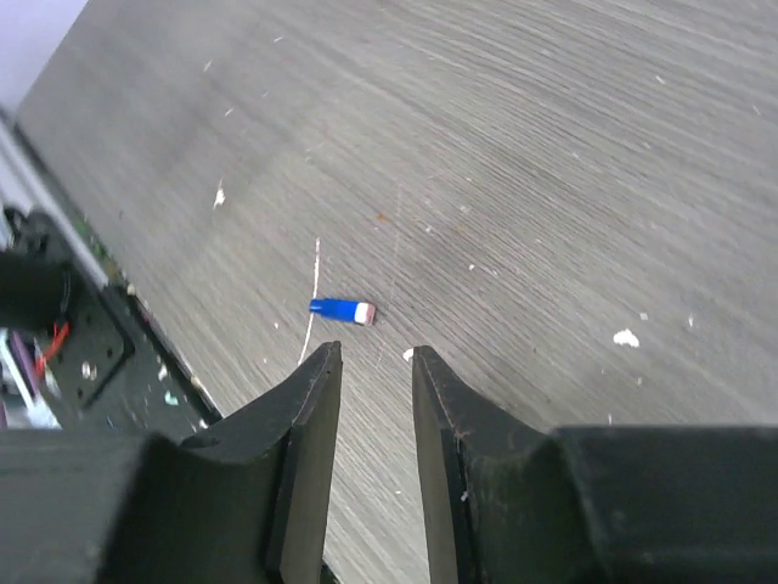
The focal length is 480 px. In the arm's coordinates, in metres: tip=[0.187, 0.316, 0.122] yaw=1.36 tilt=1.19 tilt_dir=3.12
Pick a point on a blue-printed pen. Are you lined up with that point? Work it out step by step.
Blue-printed pen: pixel (349, 310)
Where the gripper would land if it went straight down: (466, 384)
Offset right in the picture ≈ -0.061 m
Offset up in the picture ≈ 0.042 m
Picture right, in the arm's axes = (cos(yaw), sin(yaw)) = (cos(1.36), sin(1.36)) = (0.209, 0.978)
Picture up, in the arm's axes = (-sin(yaw), cos(yaw)) = (-0.978, 0.209)
Move = offset right × picture right + offset up × picture up = -0.061 × (0.209, 0.978) + 0.042 × (-0.978, 0.209) = (-0.054, -0.051) m
New position = tip + move = (0.187, 0.316) + (-0.054, -0.051) = (0.133, 0.265) m
Distance to move = √((-0.054)² + (-0.051)²) = 0.074 m
Lined up (within 0.02 m)? 0.074 ≥ 0.02, so no
